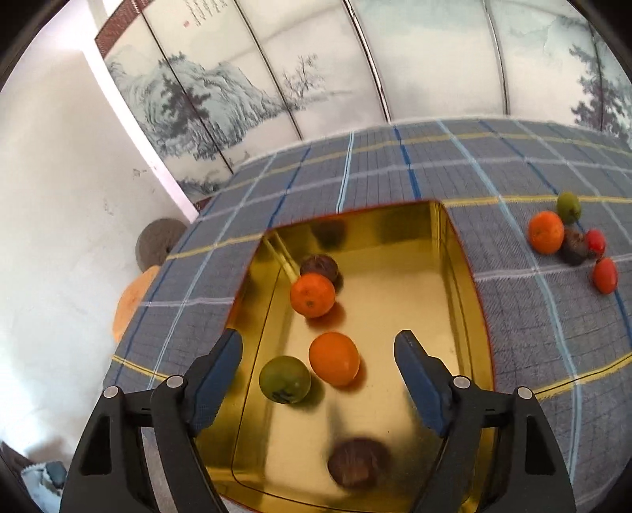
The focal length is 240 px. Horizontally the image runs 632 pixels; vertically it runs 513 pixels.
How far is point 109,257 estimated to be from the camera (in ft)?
3.530

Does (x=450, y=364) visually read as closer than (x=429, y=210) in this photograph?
Yes

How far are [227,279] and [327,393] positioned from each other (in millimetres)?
195

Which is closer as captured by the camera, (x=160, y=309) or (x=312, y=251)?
(x=312, y=251)

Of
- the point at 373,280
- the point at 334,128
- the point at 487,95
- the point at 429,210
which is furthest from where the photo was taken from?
the point at 334,128

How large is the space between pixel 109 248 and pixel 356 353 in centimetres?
159.0

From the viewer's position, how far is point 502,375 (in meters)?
0.120

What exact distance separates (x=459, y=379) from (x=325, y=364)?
9.7cm

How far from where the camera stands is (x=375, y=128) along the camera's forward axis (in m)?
0.492

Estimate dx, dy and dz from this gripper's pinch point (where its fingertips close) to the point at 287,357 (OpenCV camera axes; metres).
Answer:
(-0.021, 0.029, 0.033)

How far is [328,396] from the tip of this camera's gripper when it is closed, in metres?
0.069

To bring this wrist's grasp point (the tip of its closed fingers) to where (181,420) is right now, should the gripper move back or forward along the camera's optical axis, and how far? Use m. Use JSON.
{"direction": "back", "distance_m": 0.077}

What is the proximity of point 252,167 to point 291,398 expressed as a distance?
579 mm

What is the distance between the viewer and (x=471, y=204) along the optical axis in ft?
0.766

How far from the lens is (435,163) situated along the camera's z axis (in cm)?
31.4

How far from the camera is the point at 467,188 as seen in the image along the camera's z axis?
0.254m

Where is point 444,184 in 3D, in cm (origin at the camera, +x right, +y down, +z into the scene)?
(16.6, -10.8, 27.3)

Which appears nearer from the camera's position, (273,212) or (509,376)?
(509,376)

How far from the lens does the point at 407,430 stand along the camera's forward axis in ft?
0.413

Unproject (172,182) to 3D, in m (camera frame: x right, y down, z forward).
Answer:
(-1.027, -0.605, 1.438)

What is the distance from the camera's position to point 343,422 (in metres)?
0.145

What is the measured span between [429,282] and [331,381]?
0.116 meters

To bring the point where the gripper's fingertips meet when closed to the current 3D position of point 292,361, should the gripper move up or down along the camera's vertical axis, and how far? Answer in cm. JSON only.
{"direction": "down", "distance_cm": 3.0}

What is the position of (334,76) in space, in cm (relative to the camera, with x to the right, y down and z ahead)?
(6.8, -73.7, 72.7)

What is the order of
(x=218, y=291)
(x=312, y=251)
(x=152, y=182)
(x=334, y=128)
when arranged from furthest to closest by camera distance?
1. (x=152, y=182)
2. (x=334, y=128)
3. (x=218, y=291)
4. (x=312, y=251)

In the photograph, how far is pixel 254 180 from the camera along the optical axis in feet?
1.645

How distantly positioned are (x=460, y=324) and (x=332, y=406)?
0.113 meters
